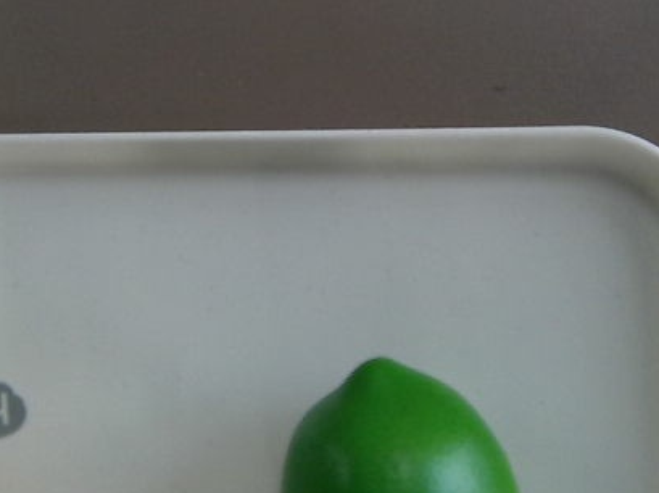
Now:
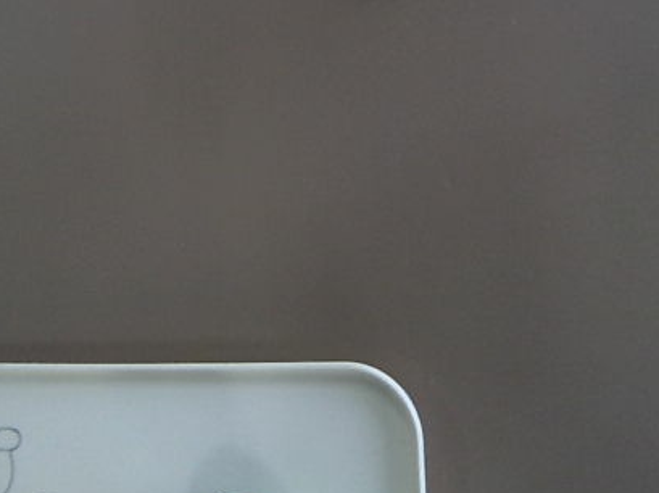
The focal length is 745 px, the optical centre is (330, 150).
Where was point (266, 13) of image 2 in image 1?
out of view
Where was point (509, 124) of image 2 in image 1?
out of view
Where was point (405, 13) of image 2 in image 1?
out of view
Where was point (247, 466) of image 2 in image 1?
[375, 319]
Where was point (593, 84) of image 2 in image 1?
out of view
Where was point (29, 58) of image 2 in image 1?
out of view
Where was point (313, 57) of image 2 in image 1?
out of view
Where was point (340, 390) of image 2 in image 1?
[556, 186]
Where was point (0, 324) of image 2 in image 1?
out of view
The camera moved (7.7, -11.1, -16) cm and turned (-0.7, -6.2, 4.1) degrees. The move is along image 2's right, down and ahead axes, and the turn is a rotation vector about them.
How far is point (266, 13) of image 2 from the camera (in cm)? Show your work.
In image 1: out of view, so can't triangulate
Estimated depth: about 38.5 cm
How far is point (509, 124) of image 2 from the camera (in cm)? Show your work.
In image 1: out of view, so can't triangulate
Estimated depth: about 34.5 cm
